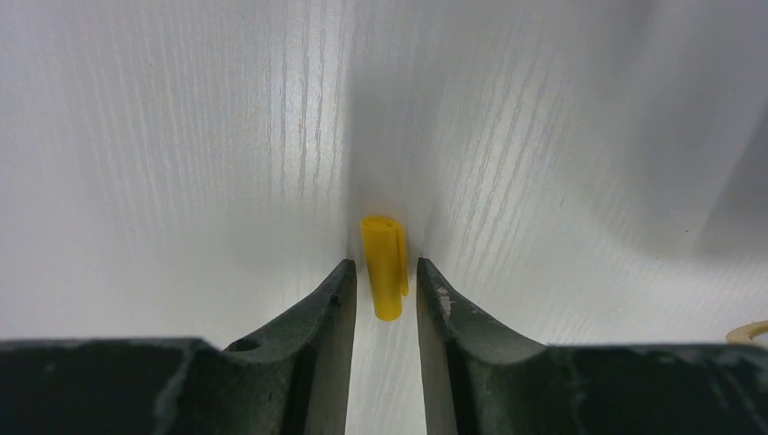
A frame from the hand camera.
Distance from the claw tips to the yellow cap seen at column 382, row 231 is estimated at 1.8 centimeters.
